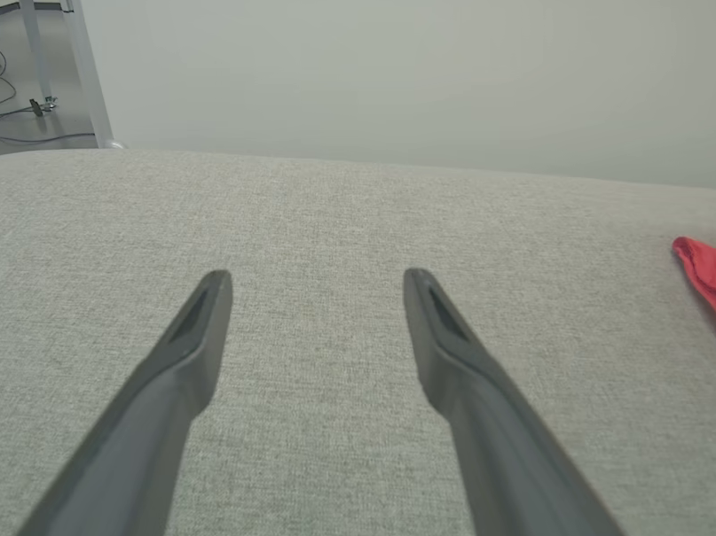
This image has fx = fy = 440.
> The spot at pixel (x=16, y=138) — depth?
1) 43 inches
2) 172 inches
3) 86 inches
1) 43 inches
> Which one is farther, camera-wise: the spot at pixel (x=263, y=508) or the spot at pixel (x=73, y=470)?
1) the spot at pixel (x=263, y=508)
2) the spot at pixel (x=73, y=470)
1) the spot at pixel (x=263, y=508)
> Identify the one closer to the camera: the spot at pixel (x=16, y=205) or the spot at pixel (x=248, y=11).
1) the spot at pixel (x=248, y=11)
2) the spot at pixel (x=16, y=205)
2) the spot at pixel (x=16, y=205)
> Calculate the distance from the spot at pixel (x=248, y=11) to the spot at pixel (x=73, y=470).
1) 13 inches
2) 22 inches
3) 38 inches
2) 22 inches
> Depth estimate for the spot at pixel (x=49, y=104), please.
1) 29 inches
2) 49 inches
2) 49 inches
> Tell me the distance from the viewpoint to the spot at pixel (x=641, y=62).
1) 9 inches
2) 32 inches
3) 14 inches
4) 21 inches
4) 21 inches
